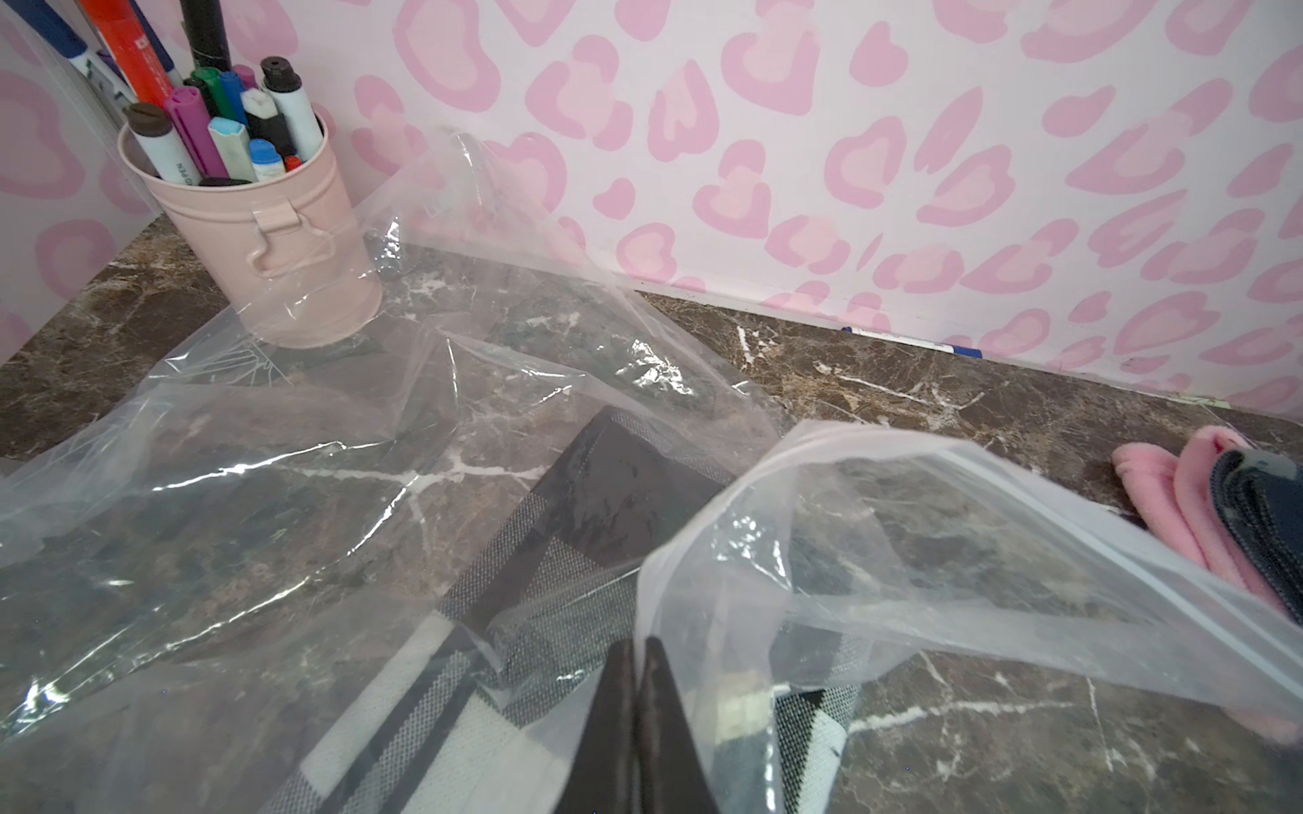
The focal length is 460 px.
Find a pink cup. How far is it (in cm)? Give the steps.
Position in the image: (273, 235)
Edge pixels: (199, 258), (336, 160)
Size in the image = √((336 - 199)² + (258 - 160)²) = 168 px
Actual size ≈ 9.1 cm
Depth = focal length · actual size / size in the image = 460 · 9.1 / 168 = 24.9 cm
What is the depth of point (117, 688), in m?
0.21
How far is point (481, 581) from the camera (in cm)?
24.6
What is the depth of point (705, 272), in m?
0.43
